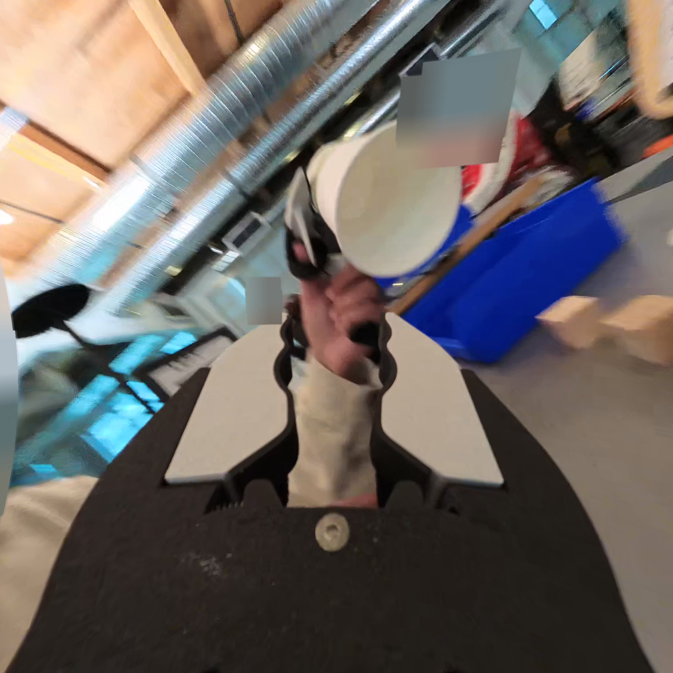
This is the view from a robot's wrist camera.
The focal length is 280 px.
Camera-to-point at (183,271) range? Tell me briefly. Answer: 15.2 ft.
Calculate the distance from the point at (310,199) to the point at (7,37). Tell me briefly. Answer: Best guess: 9.7 ft.
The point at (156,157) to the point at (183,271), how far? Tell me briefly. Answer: I get 8.2 ft.
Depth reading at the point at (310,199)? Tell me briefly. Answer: Depth: 0.8 ft.
